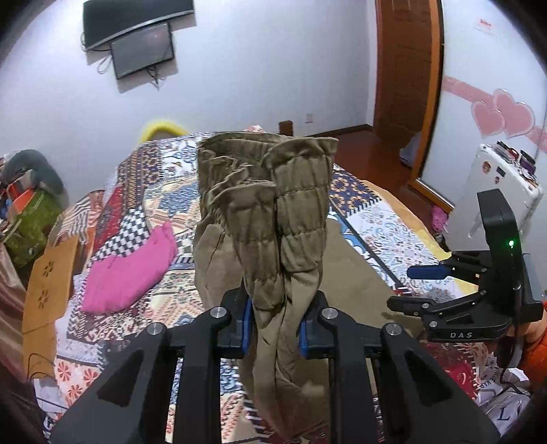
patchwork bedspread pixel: [376, 218]
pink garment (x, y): [130, 269]
